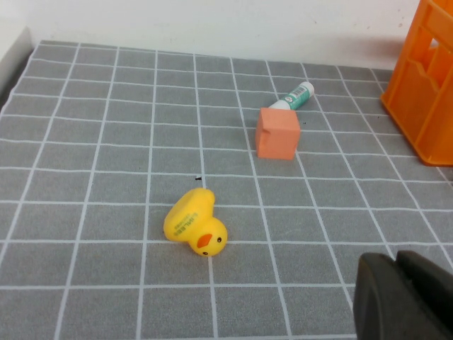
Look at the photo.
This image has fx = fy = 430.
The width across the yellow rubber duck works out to 2 inches.
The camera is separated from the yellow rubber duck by 12 inches.
